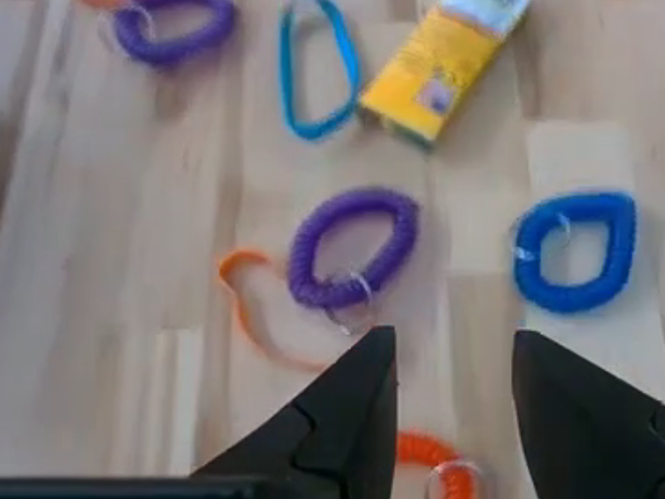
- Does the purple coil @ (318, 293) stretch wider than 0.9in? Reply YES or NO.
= YES
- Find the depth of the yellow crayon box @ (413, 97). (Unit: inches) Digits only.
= 9.7
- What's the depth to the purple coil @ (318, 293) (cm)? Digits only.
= 21.6
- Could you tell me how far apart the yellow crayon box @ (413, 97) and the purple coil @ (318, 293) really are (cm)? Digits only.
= 9.3
